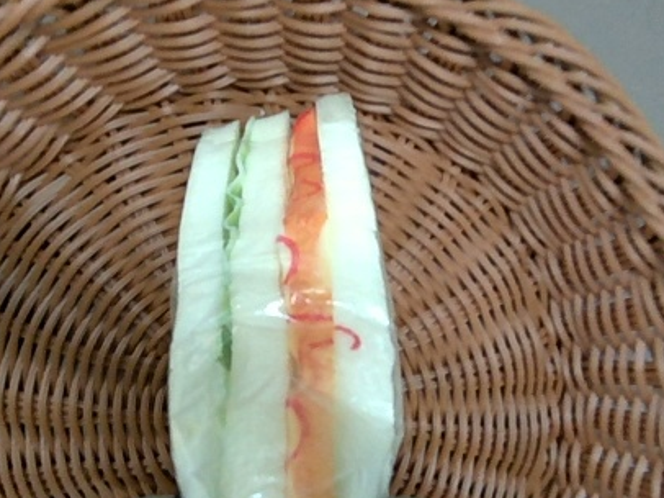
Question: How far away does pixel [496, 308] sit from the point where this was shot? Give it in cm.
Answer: Roughly 22.2 centimeters.

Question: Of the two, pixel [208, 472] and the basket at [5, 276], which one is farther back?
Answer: The basket at [5, 276], I'd say.

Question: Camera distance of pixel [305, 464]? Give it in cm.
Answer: Pixel [305, 464] sits about 12.2 centimeters away.

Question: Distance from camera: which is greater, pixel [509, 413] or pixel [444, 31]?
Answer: Pixel [509, 413] sits farther back.

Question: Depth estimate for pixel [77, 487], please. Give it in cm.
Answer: Pixel [77, 487] sits about 21.7 centimeters away.

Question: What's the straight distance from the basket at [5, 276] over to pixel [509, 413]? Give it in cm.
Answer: Just about 18.0 centimeters.

